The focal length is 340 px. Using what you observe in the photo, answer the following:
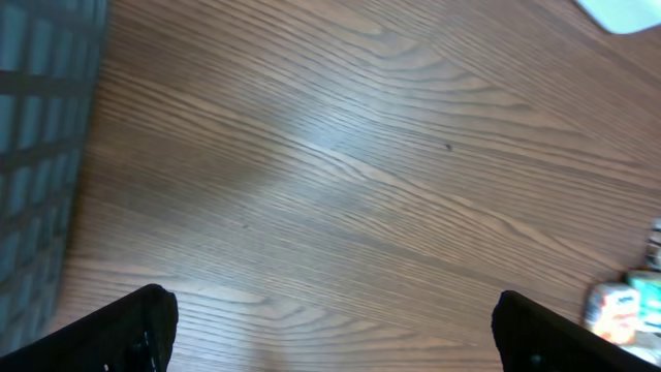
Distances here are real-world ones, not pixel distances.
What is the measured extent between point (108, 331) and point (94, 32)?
0.242 metres

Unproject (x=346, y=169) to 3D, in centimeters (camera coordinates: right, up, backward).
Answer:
(1.4, 1.7, -32.8)

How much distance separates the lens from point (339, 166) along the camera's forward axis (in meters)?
0.326

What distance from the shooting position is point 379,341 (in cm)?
38.0

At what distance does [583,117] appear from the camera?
37.6 centimetres

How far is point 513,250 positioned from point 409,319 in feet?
0.487

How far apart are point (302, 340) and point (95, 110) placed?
0.292 m

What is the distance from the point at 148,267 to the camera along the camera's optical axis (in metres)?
0.307

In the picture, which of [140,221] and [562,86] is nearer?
[140,221]

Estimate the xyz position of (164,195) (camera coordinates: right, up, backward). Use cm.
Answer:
(-14.9, -0.8, -29.7)

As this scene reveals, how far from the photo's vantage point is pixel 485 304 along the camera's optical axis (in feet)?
1.321

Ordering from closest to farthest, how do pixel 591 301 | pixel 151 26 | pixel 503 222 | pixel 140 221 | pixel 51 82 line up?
1. pixel 51 82
2. pixel 151 26
3. pixel 140 221
4. pixel 503 222
5. pixel 591 301

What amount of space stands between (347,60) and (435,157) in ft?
0.432

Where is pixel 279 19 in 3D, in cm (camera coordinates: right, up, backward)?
(-4.6, 14.4, -28.7)

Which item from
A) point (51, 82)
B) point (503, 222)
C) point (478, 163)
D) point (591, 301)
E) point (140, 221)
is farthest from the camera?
point (591, 301)

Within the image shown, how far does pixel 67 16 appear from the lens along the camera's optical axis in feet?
0.605

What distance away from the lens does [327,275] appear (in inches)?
13.70

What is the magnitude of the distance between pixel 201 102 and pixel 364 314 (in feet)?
0.887

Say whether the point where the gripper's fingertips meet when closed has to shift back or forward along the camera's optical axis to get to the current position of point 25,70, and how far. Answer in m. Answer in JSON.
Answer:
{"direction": "forward", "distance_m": 0.057}

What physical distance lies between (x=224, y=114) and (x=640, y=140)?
18.89 inches

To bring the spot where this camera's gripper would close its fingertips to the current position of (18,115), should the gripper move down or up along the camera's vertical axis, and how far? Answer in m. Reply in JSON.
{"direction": "up", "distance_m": 0.067}

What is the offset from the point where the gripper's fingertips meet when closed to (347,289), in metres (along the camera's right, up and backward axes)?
(0.017, -0.075, -0.261)

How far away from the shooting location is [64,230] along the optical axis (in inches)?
10.72

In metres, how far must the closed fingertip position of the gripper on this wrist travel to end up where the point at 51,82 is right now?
0.197

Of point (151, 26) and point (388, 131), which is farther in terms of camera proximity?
point (388, 131)

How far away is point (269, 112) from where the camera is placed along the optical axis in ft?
0.987

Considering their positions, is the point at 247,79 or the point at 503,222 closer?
the point at 247,79
